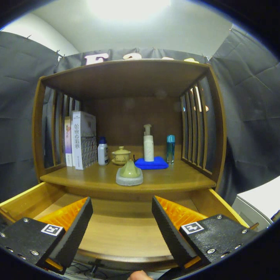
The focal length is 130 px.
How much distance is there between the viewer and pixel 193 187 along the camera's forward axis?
0.291m

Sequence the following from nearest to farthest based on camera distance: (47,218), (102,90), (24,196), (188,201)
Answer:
1. (47,218)
2. (24,196)
3. (188,201)
4. (102,90)

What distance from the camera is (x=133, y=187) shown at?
0.303 meters

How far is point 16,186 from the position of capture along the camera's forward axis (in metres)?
0.503

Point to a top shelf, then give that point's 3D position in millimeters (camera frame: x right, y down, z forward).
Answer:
(124, 76), at (-42, -244, 372)

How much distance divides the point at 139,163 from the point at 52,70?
1.385 metres

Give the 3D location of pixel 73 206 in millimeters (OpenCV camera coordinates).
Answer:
(-69, 82, 104)

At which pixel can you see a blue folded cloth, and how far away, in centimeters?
(151,163), 47.4 centimeters

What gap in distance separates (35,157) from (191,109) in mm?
595

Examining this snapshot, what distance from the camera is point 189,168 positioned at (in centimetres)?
45.3

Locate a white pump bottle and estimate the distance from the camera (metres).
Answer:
(148,144), 0.546 metres

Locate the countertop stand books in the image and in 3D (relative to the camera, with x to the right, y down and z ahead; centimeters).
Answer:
(81, 140), at (-21.1, -0.1, 42.5)

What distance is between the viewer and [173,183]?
323 mm

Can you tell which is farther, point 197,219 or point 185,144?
point 185,144

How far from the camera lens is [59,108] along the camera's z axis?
0.420 metres

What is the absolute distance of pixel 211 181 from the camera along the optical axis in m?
0.307

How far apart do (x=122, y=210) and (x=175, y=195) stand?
0.187 m

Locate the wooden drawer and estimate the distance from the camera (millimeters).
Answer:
[117,233], 227 millimeters

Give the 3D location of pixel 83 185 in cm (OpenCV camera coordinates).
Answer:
(-14.7, 13.8, 29.3)

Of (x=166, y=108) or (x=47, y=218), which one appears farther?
(x=166, y=108)

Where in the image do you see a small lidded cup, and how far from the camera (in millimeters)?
(121, 155), 504 millimeters

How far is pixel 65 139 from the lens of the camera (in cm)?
45.6

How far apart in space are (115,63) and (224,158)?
0.404m
